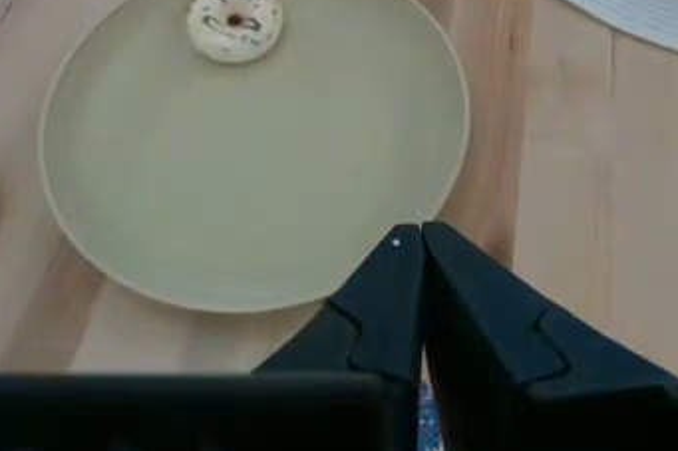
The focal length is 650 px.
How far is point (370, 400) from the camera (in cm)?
3.5
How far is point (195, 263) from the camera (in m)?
0.276
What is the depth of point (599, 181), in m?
0.305
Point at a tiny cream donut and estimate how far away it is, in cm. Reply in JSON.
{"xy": [235, 18], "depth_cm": 33.1}
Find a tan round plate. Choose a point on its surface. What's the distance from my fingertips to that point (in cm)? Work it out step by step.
Where the fingertips would meet: pixel (426, 256), depth: about 11.0 cm
Tan round plate: pixel (183, 157), depth: about 30.6 cm
Forward = object depth - fingertip depth = 30.6 - 11.0 = 19.6 cm
Right of the fingertips: about -9.7 cm
Down from the fingertips: about -1.2 cm
Straight-line distance = sqrt(forward^2 + right^2 + down^2) = sqrt(19.6^2 + (-9.7)^2 + (-1.2)^2) = 21.9 cm
